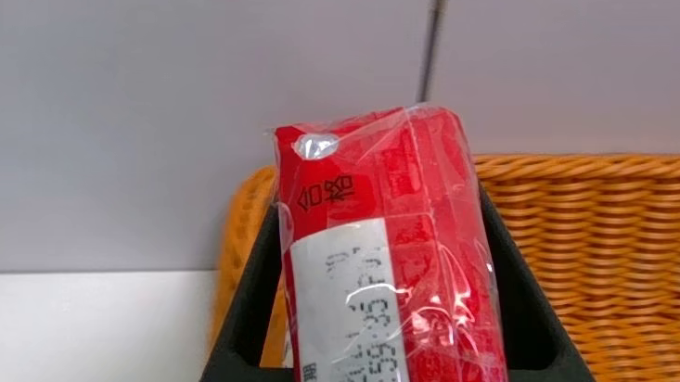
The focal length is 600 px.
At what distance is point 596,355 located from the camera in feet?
0.996

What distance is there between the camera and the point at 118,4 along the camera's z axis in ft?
0.745

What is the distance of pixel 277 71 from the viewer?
25.1 cm

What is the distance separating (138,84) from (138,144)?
0.034 m

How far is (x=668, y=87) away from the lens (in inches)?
10.32

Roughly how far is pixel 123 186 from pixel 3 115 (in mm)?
63

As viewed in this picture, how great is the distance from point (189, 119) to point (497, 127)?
0.138 metres

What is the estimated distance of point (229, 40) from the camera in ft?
0.786

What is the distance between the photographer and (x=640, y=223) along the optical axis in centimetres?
28.9

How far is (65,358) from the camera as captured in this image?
0.305 metres

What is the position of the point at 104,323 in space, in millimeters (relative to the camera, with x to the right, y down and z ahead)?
(-128, 72, 320)

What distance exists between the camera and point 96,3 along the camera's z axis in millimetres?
227

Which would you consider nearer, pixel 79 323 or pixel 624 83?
pixel 624 83

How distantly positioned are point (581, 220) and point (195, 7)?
0.198 meters

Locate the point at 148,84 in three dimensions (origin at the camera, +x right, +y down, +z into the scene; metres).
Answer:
(-0.081, -0.045, 0.253)

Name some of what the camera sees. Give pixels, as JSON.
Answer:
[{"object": "red wrapped food packet", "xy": [389, 296]}]

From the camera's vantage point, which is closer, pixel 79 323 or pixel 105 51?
pixel 105 51

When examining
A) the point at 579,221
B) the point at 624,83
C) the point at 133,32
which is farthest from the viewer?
the point at 579,221
